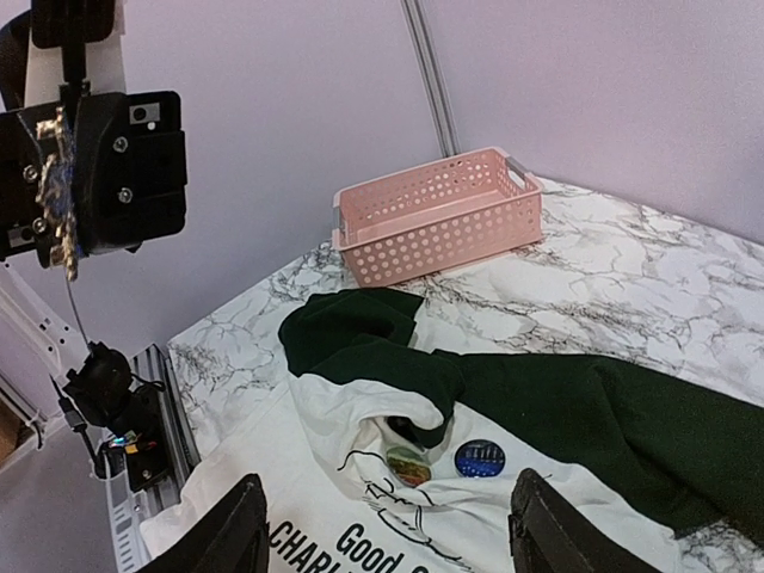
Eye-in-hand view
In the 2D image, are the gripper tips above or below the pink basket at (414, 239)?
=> below
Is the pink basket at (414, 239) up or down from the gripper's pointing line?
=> down
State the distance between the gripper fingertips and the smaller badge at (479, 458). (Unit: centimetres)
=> 26.0 cm
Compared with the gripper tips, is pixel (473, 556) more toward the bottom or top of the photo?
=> bottom
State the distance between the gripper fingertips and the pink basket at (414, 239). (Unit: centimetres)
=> 44.8 cm
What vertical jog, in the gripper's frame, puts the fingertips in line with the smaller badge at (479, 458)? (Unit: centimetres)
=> down 18.3 cm
